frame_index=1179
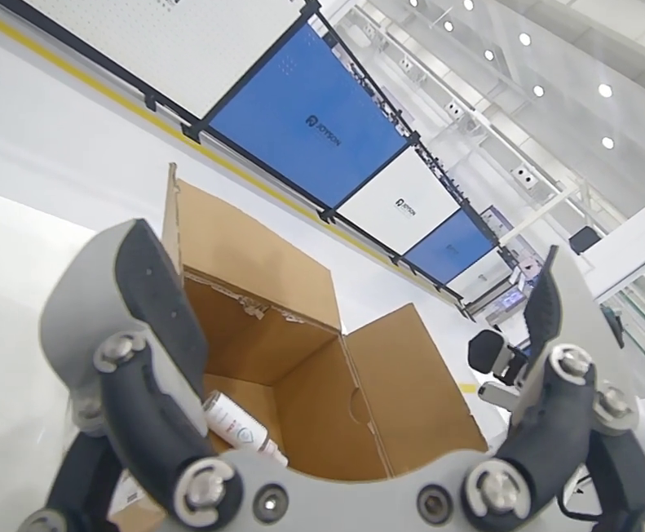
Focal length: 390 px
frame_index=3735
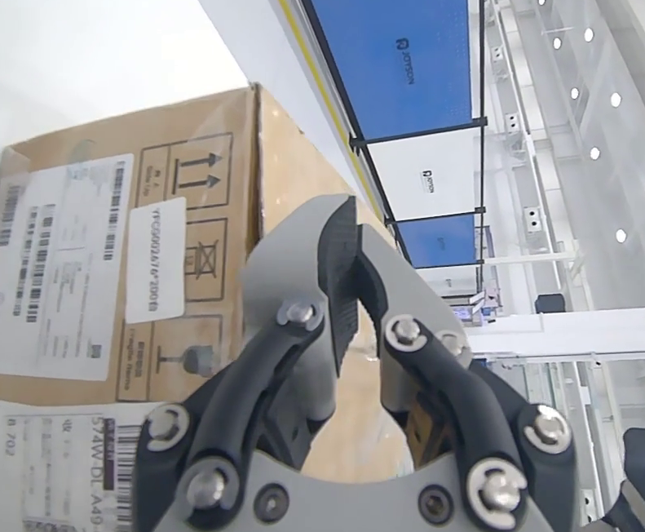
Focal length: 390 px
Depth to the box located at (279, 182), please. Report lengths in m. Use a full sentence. The range from the camera to the box located at (279, 182) is 0.17 meters.
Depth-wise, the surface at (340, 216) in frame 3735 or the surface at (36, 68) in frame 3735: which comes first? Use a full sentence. In the comparison between the surface at (340, 216) in frame 3735 and the surface at (36, 68) in frame 3735, the closer to the camera is the surface at (340, 216) in frame 3735.
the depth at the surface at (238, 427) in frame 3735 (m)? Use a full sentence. The camera depth at the surface at (238, 427) in frame 3735 is 0.07 meters.
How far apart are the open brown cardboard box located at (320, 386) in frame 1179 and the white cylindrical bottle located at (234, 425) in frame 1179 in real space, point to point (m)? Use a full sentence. distance from the open brown cardboard box located at (320, 386) in frame 1179 to the white cylindrical bottle located at (234, 425) in frame 1179 is roughly 0.14 meters
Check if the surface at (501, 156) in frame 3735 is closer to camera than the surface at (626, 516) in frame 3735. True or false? False
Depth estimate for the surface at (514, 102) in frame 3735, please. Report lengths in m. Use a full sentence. The depth of the surface at (514, 102) in frame 3735 is 5.67 meters.
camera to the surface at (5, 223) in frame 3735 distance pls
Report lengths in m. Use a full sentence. Along the camera's viewing axis, the surface at (5, 223) in frame 3735 is 0.20 meters out.
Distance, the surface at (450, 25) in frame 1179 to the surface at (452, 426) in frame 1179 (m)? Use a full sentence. Taking depth into account, the surface at (450, 25) in frame 1179 and the surface at (452, 426) in frame 1179 are 7.41 meters apart.
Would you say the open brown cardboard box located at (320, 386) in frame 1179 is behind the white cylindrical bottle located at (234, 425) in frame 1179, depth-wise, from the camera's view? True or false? True
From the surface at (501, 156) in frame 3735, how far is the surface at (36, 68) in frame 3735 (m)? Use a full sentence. A string stretched from the surface at (501, 156) in frame 3735 to the surface at (36, 68) in frame 3735 would measure 6.41 meters.
